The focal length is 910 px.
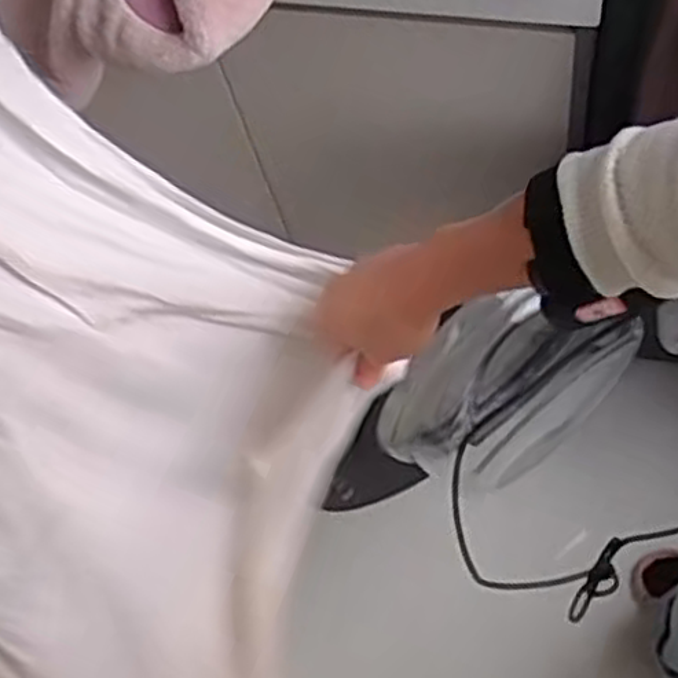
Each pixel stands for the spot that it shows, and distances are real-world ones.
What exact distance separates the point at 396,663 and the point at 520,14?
89.7 centimetres

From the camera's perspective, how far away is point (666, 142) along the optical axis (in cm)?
39.6

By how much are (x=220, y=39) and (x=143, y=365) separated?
32.9cm

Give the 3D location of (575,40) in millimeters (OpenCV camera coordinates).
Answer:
(215, -273, 785)

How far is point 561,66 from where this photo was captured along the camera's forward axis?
81.9cm

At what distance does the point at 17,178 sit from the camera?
1.813ft

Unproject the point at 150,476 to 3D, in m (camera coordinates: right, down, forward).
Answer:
(-0.114, 0.081, 0.628)

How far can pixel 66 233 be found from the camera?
565 mm

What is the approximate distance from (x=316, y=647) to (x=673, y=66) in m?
0.889

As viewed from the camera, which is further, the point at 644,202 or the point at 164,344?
the point at 164,344

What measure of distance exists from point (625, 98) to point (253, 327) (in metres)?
0.442

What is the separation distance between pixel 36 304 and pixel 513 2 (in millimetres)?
464

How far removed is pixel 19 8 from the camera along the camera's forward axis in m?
0.867

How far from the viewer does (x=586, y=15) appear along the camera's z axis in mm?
752

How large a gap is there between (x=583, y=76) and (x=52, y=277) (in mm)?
513

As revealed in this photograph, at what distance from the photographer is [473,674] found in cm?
132.1

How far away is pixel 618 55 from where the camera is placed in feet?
2.556

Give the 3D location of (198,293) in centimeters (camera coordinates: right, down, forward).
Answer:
(-8.7, -3.3, 61.0)

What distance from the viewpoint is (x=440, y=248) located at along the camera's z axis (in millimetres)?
485
